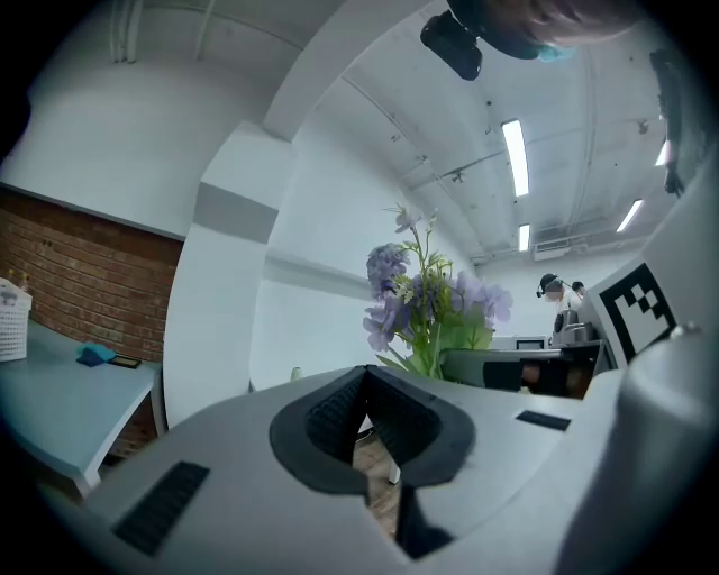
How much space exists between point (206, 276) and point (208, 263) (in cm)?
6.5

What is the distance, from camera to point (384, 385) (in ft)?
0.281

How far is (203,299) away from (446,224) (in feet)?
11.737

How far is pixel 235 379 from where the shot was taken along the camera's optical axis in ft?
2.074

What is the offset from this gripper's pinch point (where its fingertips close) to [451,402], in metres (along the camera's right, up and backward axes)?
(0.030, 0.003, 0.051)

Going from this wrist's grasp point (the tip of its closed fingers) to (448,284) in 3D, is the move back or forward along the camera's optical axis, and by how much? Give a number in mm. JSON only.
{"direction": "forward", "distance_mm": 47}

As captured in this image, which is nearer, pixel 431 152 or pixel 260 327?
pixel 260 327

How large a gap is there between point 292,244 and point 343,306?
24.55 inches

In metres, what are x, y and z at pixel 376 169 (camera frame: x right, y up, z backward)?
(0.183, 1.342, -1.736)

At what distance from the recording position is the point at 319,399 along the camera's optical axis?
68mm

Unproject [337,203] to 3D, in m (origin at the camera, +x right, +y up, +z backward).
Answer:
(-0.186, 0.642, -1.261)

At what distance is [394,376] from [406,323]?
75 millimetres

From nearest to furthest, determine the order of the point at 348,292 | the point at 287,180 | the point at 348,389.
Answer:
the point at 348,389 → the point at 287,180 → the point at 348,292

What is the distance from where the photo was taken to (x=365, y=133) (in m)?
1.526

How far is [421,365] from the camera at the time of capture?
0.157 meters

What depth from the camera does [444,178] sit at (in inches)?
78.95

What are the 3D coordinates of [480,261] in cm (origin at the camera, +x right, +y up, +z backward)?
(334.1, 66.2, -416.5)

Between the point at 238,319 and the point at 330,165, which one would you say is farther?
the point at 330,165

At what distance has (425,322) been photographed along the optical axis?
160 millimetres

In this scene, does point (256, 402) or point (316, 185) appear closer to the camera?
point (256, 402)

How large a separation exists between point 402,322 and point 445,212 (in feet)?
10.431

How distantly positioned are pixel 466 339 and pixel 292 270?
3.685ft

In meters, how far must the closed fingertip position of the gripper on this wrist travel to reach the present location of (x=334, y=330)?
1.200

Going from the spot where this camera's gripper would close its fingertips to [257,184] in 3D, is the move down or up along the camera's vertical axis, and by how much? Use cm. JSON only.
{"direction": "up", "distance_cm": 54.4}

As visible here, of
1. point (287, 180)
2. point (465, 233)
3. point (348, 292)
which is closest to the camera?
point (287, 180)

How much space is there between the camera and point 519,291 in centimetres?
337.0

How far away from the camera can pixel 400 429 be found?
70 mm
